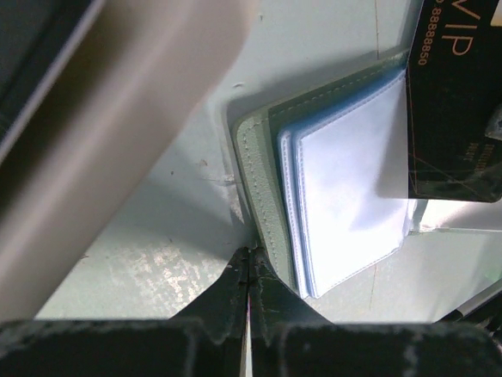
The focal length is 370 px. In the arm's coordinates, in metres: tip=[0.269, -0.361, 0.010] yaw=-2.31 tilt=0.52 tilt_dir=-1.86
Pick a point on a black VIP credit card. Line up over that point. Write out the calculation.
Black VIP credit card: pixel (492, 45)
Going straight down, the gripper lands at: (247, 252)
Error right in the image ≈ 0.083 m
Error up in the image ≈ 0.074 m
Image right, in the arm's axes = (cos(yaw), sin(yaw)) = (cos(-2.31), sin(-2.31)) = (-0.674, -0.739)
Image up, in the arm's axes = (-sin(yaw), cos(yaw)) = (0.739, -0.674)
Move = error right × image right + error up × image up = 0.083 × (-0.674, -0.739) + 0.074 × (0.739, -0.674) = (-0.001, -0.111) m
New position = tip + move = (0.269, -0.361) + (-0.001, -0.111) = (0.268, -0.472) m
Distance to move = √((-0.001)² + (-0.111)²) = 0.111 m
Lined up before the move (within 0.02 m)? 0.111 ≥ 0.02, so no
